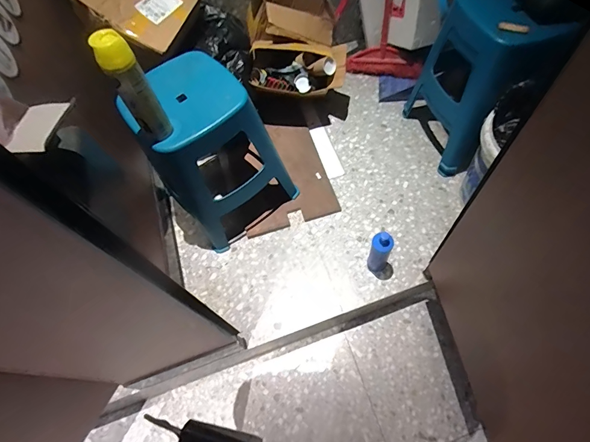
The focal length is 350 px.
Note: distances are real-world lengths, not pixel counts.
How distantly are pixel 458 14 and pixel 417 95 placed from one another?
34.3 cm

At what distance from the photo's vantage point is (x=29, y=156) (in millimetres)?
416

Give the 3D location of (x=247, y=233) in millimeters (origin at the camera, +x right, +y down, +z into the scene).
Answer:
(-156, 42, 1199)

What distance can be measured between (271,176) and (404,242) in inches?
18.86

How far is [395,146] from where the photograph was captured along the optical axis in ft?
4.287

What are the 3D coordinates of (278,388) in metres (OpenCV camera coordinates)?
(-0.050, 0.523, 1.101)

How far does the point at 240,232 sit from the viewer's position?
1.203m

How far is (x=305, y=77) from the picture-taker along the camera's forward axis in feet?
3.944

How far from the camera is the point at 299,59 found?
122.9 centimetres

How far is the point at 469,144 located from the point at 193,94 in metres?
0.841

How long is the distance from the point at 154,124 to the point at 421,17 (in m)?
1.022

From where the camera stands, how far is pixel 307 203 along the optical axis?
4.071ft

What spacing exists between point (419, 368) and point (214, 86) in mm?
1011

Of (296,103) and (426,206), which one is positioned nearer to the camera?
(426,206)

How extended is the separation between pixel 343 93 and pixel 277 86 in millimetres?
306

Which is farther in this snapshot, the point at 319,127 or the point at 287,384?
the point at 319,127

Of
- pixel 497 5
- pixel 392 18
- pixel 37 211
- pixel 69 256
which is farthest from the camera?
pixel 392 18

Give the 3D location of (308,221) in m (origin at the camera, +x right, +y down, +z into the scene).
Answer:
(0.050, 0.004, 1.209)

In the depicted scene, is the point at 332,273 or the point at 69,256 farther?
the point at 332,273

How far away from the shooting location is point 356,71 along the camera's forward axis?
4.832 ft

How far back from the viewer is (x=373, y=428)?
40.17 inches

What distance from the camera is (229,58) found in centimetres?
119.7

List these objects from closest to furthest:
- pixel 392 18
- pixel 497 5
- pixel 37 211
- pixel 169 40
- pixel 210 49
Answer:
1. pixel 37 211
2. pixel 497 5
3. pixel 169 40
4. pixel 210 49
5. pixel 392 18
